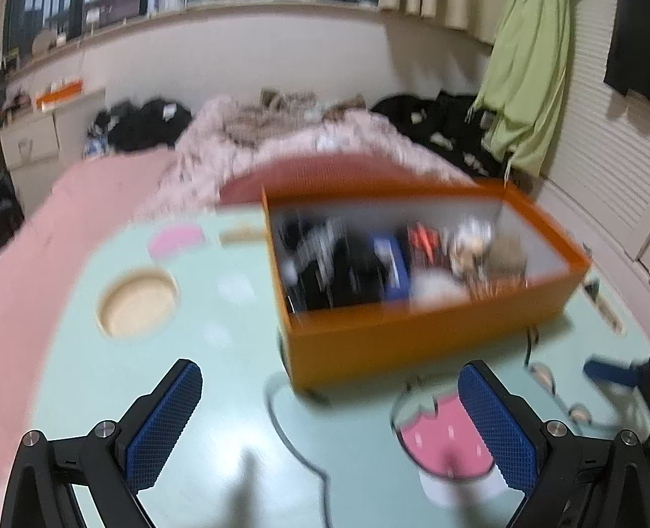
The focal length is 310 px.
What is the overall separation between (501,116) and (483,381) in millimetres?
1170

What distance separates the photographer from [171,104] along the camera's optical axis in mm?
1028

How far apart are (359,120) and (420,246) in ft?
3.095

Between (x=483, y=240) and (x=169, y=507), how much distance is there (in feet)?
1.001

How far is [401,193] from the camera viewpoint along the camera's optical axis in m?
0.260

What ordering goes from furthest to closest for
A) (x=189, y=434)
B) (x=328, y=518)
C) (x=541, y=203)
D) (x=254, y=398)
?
1. (x=541, y=203)
2. (x=254, y=398)
3. (x=189, y=434)
4. (x=328, y=518)

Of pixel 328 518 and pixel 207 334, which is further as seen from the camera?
pixel 207 334

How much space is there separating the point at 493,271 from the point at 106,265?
0.359 metres

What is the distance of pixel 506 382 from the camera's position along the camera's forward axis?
0.596ft

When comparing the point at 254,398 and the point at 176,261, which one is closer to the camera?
the point at 254,398

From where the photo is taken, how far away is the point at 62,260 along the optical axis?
1.582ft

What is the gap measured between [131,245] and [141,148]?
39.10 inches

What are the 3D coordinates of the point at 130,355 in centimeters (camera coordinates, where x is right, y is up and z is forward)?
(-13.9, -6.4, 18.0)

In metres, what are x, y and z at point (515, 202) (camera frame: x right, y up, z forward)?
(0.184, 0.061, 0.251)

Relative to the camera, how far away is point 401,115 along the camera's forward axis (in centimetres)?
115.8

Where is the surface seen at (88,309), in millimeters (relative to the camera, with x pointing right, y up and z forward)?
(-203, -37, 204)

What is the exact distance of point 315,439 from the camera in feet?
0.503

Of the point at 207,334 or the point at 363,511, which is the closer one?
the point at 363,511

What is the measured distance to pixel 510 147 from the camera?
0.891 metres

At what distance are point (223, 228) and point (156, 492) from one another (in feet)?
0.805

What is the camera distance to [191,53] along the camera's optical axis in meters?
0.977

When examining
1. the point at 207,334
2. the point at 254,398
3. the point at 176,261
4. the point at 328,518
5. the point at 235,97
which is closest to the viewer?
the point at 328,518

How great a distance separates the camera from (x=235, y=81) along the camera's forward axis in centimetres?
108.7
